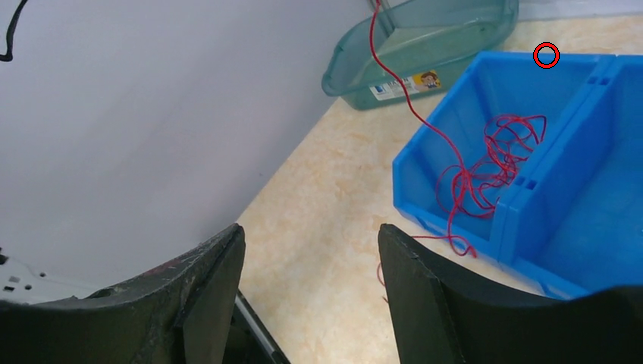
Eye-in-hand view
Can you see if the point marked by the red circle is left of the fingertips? no
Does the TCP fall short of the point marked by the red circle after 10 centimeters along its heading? yes
